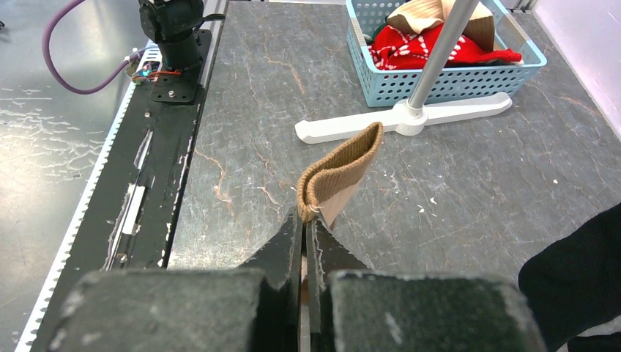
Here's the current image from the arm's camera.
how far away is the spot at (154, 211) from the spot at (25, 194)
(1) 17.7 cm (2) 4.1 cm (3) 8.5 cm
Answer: (1)
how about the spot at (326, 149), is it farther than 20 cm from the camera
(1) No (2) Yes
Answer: (2)
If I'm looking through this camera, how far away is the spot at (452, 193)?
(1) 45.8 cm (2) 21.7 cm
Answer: (1)
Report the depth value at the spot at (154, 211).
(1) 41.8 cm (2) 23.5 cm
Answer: (1)
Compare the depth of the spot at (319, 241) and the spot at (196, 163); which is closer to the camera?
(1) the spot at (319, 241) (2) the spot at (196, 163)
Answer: (1)
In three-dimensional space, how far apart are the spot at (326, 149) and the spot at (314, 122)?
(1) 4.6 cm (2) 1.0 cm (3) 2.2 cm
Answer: (1)
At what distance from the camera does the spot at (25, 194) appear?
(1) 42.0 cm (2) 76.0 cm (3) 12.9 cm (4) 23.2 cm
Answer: (1)
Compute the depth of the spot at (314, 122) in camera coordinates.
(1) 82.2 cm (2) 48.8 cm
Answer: (2)
